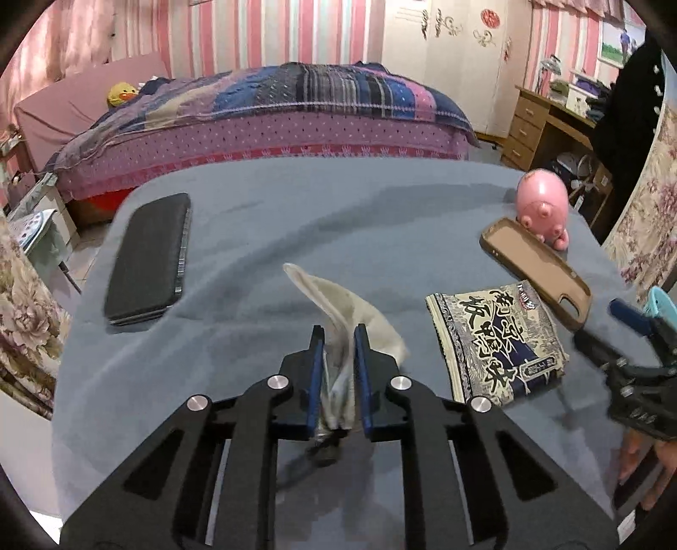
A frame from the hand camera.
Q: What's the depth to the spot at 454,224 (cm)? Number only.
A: 25.7
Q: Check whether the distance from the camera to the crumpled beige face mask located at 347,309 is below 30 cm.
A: Yes
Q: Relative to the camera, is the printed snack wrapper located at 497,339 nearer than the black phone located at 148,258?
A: Yes
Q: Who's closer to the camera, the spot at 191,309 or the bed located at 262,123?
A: spot at 191,309
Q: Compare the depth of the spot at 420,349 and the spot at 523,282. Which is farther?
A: spot at 523,282
